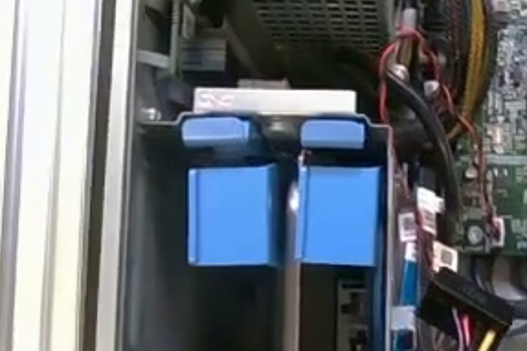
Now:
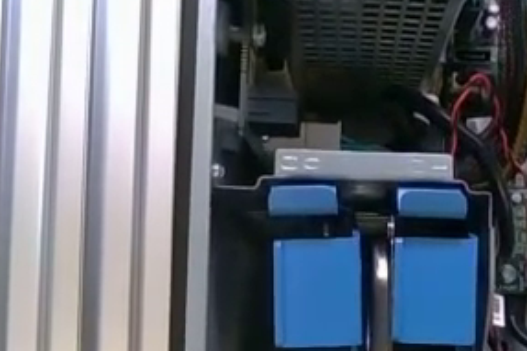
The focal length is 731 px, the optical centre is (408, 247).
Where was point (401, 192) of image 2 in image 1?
[305, 124]
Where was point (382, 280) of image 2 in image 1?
[295, 208]
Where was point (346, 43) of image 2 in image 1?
[296, 8]
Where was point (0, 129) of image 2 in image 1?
[9, 105]
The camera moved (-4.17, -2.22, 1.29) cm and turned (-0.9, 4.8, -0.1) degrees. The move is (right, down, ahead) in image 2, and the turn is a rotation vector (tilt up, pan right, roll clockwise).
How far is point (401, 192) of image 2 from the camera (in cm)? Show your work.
Same point in image 1: (305, 124)
Lens distortion: small
Without the rotation = (305, 124) rotated by (0.9, -4.8, 0.1) degrees = (241, 110)
Disparity in x = 241 − 401 = -160 px
Pixels from centre = 241 − 408 = -167 px
Depth = (focal length × move right − pixels from centre × move ahead) ÷ disparity = (731 × (-4.17) − (-167) × 1.29) ÷ (-160) = (-3048.27 − (-215.43)) ÷ (-160) = -2832.84 ÷ (-160) = 17.7 cm
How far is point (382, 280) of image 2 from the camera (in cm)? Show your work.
Same point in image 1: (295, 208)
Lens distortion: small
Without the rotation = (295, 208) rotated by (0.9, -4.8, 0.1) degrees = (231, 195)
Disparity in x = 231 − 382 = -151 px
Pixels from centre = 231 − 408 = -177 px
Depth = (focal length × move right − pixels from centre × move ahead) ÷ disparity = (731 × (-4.17) − (-177) × 1.29) ÷ (-151) = (-3048.27 − (-228.33)) ÷ (-151) = -2819.94 ÷ (-151) = 18.7 cm
